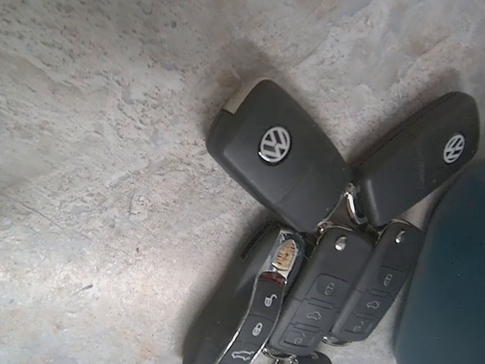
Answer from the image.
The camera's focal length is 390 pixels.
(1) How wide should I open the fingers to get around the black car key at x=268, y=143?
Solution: Roughly 3 cm
